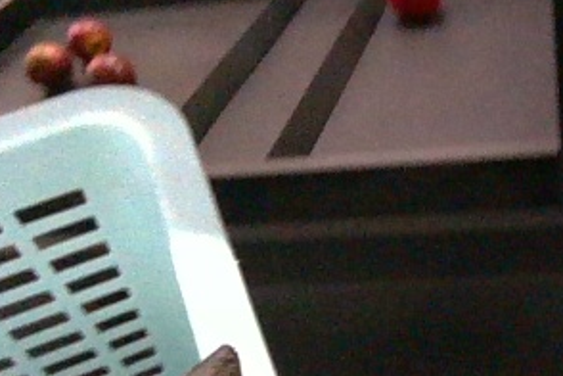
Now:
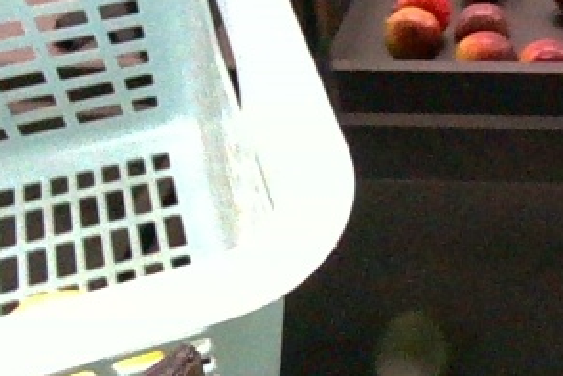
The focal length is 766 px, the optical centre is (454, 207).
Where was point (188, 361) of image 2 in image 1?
on the gripper
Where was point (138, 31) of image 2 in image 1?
[146, 333]
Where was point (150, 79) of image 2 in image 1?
[164, 367]
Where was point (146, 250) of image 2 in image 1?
out of view
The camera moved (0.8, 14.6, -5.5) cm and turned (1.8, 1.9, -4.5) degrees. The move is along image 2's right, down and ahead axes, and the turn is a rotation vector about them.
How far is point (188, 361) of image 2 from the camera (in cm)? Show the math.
Same point in image 1: it moves with the camera, so can't triangulate
Depth: about 9.4 cm
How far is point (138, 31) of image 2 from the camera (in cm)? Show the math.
Same point in image 1: (146, 333)
Lens distortion: small
With the camera's turn undone = (146, 333) rotated by (-1.8, -1.9, 4.5) degrees = (104, 334)
Disparity in y = 334 - 31 = 303 px
Pixels from centre = 334 - 207 = 127 px
Depth = (focal length * move down - pixels from centre * move ahead) / disparity = (766 * 14.6 - 127 * (-5.5)) / 303 = (11183.6 - (-698.5)) / 303 = 11882.1 / 303 = 39.2 cm
